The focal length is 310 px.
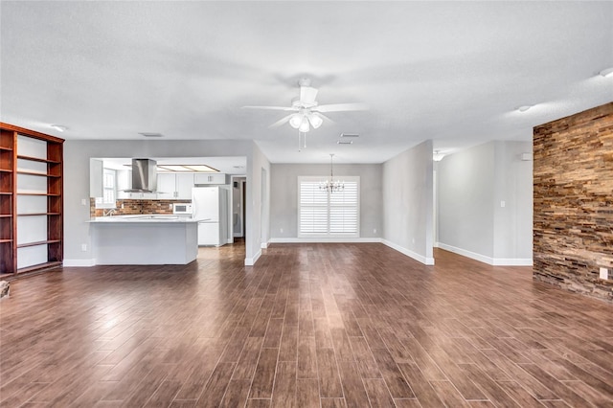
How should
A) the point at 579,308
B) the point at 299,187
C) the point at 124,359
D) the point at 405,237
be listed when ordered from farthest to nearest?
the point at 299,187 > the point at 405,237 > the point at 579,308 > the point at 124,359

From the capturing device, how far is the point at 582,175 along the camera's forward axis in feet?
13.4

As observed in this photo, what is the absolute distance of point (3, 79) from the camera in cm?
305

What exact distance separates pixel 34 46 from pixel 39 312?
2743mm

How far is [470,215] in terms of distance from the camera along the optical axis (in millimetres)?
6820

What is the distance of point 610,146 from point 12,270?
8.74m

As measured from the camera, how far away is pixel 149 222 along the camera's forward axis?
5.96 m

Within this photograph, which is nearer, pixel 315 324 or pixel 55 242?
pixel 315 324

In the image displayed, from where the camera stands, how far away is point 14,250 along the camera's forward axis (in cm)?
505

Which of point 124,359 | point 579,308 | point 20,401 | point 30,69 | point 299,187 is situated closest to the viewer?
point 20,401

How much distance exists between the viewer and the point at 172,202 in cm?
939

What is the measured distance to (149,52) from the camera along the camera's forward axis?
8.33 ft

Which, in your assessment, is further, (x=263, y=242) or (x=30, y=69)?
(x=263, y=242)

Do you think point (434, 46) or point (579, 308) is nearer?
point (434, 46)

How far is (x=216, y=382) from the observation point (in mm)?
2078

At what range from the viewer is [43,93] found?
11.3 ft

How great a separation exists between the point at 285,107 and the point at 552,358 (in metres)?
3.38

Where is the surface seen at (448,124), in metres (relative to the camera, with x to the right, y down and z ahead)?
(2.26, -1.25, 4.89)

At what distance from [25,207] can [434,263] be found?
25.0 ft

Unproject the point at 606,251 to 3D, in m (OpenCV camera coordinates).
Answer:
(3.70, 0.58, 3.80)

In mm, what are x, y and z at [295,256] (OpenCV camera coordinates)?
(-254, 1201, 7090)

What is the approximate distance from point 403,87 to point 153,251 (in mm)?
5406

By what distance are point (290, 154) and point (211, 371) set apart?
6166mm
